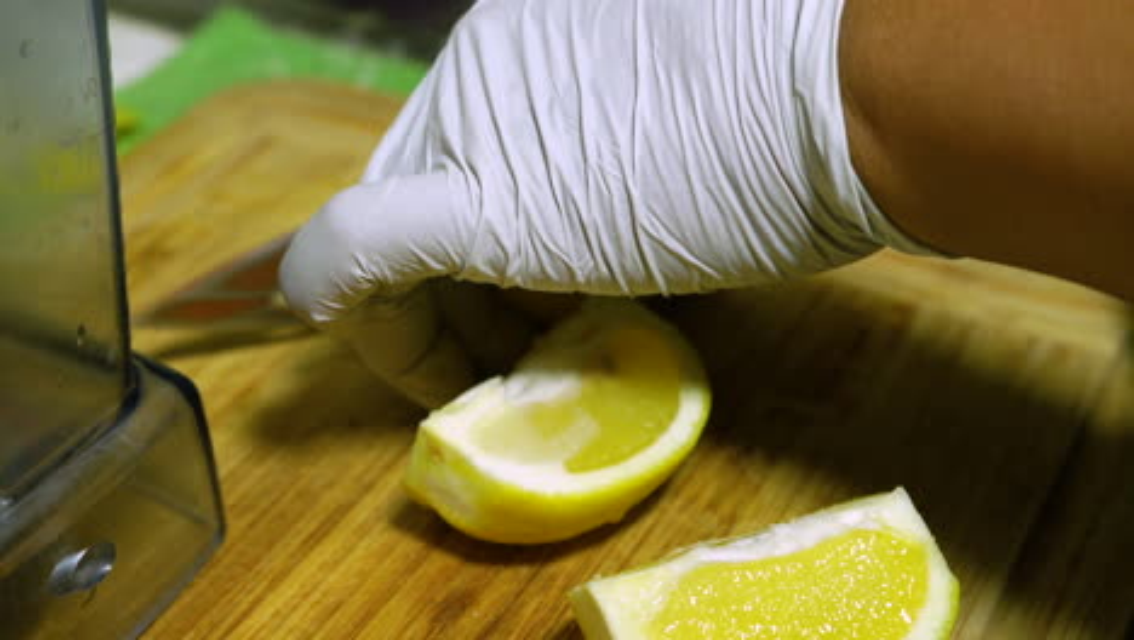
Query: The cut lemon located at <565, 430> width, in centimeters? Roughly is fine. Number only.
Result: 4
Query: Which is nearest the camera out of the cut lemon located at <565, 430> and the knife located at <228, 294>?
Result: cut lemon
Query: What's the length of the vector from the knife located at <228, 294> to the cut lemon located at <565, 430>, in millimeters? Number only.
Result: 117
